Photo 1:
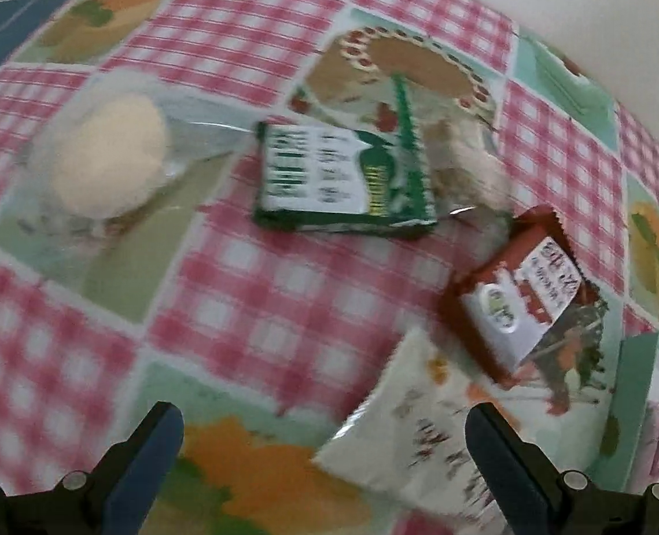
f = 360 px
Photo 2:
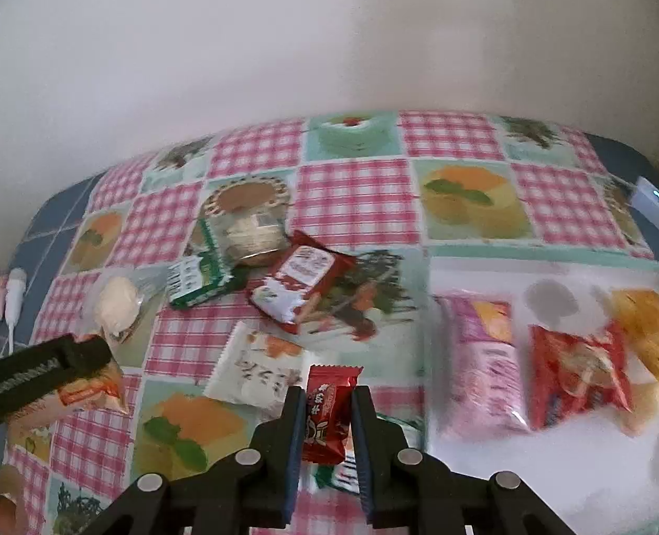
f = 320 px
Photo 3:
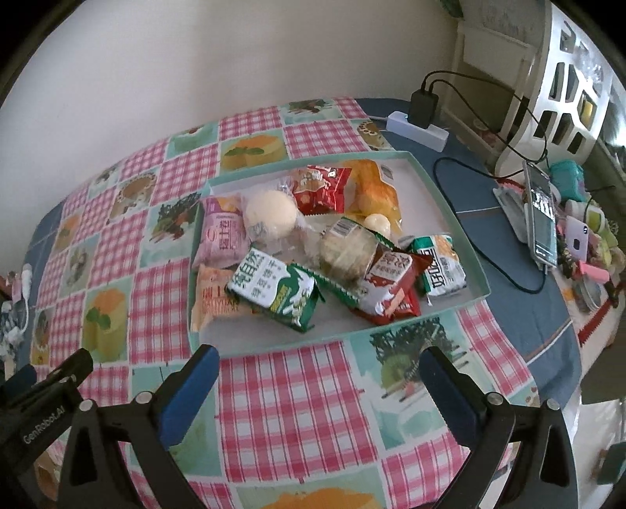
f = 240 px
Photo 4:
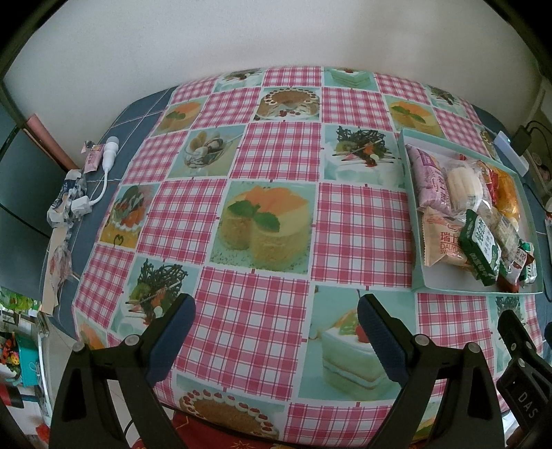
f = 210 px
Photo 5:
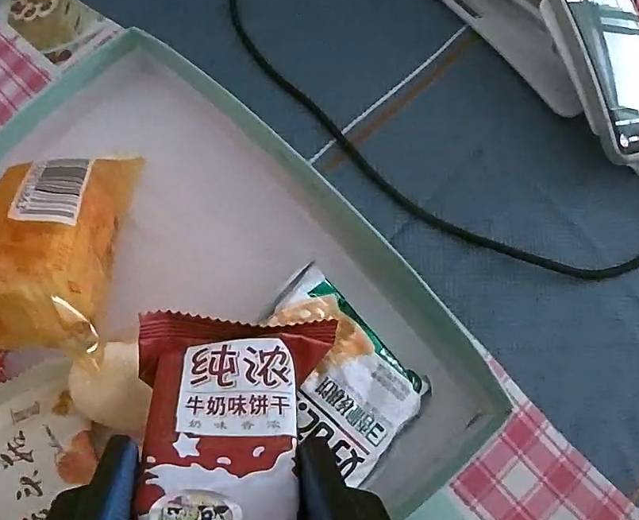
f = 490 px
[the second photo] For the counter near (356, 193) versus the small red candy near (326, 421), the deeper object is the counter.
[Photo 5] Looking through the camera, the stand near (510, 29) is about 24 cm away.
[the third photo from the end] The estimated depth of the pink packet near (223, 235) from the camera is 23 cm.
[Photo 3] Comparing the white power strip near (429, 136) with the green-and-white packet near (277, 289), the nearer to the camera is the green-and-white packet.
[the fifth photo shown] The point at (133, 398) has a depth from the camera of 15 cm.
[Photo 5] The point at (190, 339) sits 13 cm from the camera.
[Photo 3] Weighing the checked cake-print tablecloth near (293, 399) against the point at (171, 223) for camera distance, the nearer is the checked cake-print tablecloth near (293, 399).
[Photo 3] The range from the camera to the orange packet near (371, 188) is 25 cm.
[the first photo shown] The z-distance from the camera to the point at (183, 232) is 14 cm.
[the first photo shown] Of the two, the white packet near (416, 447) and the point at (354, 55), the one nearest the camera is the white packet near (416, 447).
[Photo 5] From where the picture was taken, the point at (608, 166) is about 22 cm away.
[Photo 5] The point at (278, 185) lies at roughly 20 cm from the camera.
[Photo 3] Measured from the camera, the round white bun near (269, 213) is 22 cm away.
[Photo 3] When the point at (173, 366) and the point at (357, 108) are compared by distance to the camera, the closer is the point at (173, 366).
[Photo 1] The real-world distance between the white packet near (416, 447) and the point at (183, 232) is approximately 13 cm.
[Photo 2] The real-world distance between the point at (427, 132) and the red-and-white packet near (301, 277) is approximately 26 cm.
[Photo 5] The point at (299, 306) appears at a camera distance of 16 cm.
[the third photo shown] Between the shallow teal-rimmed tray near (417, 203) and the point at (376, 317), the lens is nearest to the point at (376, 317).
